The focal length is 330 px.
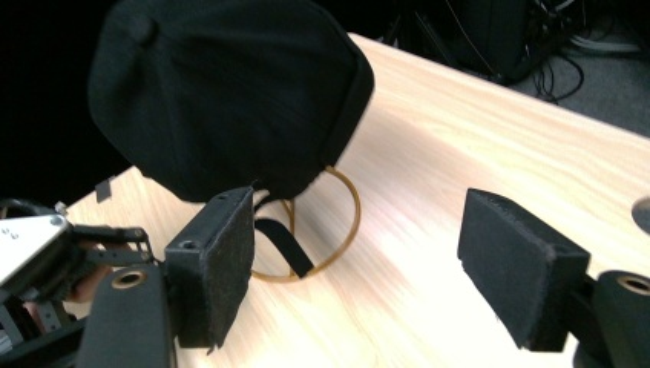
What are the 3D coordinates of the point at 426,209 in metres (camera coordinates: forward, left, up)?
(0.340, -0.104, -0.026)

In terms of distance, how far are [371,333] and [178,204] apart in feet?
1.015

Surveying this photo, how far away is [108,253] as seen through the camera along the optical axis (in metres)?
0.281

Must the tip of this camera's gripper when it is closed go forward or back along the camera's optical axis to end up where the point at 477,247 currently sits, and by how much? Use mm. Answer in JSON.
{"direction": "back", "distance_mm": 22}

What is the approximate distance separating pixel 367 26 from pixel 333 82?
136.5 centimetres

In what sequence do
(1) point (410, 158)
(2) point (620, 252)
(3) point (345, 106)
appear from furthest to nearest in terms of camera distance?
(1) point (410, 158)
(2) point (620, 252)
(3) point (345, 106)

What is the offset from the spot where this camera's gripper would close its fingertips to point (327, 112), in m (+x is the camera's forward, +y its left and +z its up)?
(0.107, 0.007, 0.053)

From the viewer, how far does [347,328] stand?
0.948 feet

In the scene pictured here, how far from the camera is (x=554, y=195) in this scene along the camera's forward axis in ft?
1.031

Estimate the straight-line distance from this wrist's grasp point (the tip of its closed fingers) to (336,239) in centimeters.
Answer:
24.0

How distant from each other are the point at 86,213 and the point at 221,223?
0.540 metres

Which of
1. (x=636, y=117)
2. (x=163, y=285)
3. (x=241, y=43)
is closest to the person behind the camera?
(x=163, y=285)

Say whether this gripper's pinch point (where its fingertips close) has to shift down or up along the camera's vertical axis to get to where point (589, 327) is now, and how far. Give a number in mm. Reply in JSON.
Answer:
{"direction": "down", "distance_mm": 21}

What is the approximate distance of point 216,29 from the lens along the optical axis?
18.8cm

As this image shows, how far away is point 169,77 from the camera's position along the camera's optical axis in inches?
7.44

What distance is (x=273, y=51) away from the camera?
198mm

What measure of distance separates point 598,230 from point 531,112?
0.158 metres

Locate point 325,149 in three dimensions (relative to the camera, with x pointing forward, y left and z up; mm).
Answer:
(231, -1, 24)

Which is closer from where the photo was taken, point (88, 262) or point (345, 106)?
point (345, 106)

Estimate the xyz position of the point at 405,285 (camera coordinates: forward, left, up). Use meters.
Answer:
(0.298, -0.072, -0.091)

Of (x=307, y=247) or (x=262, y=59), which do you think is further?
(x=307, y=247)

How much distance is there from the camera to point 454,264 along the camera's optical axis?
0.974ft

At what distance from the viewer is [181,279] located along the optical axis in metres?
0.066

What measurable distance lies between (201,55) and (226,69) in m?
0.015

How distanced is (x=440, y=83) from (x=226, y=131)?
356 millimetres

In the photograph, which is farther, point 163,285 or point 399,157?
point 399,157

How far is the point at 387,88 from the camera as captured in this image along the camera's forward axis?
0.485m
